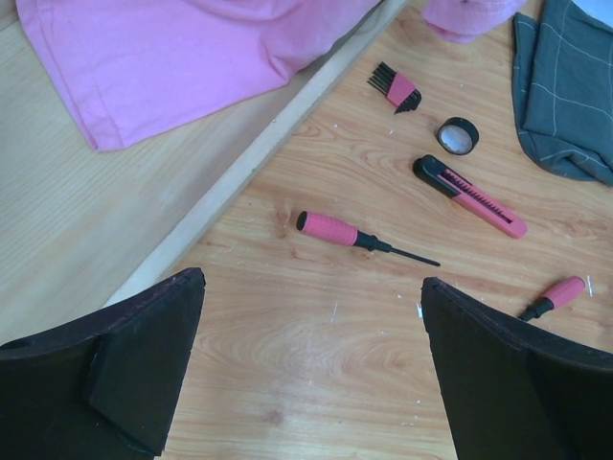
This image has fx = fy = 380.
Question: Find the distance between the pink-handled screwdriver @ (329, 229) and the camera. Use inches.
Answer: I'd estimate 13.4 inches.

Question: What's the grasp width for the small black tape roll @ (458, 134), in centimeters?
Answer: About 4.0 centimeters across.

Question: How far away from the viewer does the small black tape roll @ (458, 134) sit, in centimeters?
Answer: Estimated at 40.1 centimeters.

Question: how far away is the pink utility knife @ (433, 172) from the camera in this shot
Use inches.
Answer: Around 15.4 inches.

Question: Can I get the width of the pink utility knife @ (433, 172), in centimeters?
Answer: Probably around 2.5 centimeters.

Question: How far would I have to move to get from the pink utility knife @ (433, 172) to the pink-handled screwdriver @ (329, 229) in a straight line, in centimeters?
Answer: Just about 13.8 centimeters.

